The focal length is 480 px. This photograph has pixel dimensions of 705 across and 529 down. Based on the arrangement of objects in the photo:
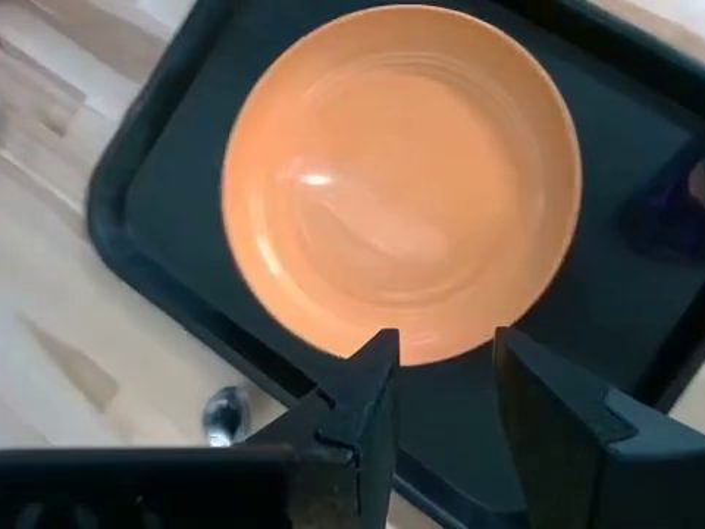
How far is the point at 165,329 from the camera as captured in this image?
1.352ft

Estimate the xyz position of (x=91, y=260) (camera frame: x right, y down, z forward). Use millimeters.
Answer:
(-221, -3, 434)

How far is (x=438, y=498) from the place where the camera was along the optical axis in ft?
1.091

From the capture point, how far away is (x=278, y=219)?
37.2 cm

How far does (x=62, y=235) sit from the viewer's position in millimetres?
443

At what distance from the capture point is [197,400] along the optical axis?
40.2 centimetres

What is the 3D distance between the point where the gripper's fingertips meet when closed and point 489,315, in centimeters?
21.9

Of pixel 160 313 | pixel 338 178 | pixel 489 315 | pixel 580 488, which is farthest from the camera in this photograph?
pixel 160 313

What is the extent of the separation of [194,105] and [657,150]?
14.21 inches

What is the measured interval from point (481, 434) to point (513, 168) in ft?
0.637

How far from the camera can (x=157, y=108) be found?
1.339 feet

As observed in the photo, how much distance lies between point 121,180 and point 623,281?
0.403 metres

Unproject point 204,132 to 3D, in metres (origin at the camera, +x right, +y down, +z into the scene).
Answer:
(-0.120, -0.108, 0.407)

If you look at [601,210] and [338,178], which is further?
[338,178]

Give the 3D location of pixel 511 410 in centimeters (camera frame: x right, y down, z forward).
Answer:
(3.1, 2.9, 9.0)

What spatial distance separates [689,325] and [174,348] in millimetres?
391

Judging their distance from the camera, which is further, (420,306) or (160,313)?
(160,313)

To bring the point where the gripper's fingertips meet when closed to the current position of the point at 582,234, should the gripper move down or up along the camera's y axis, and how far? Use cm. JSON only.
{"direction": "up", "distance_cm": 4.0}

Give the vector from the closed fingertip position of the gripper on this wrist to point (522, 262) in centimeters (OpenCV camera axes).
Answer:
(9.5, -2.0, 21.2)

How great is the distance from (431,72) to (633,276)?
0.208 m

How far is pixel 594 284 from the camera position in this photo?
0.319 m

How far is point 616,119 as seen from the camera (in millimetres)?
319

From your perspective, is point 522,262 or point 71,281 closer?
point 522,262

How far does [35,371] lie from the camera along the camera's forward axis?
446 mm

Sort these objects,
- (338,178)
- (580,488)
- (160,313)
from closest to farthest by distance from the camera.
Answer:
1. (580,488)
2. (338,178)
3. (160,313)

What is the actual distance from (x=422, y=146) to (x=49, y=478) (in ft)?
1.118

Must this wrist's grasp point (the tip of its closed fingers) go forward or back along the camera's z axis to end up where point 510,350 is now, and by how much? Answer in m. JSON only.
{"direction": "back", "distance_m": 0.018}
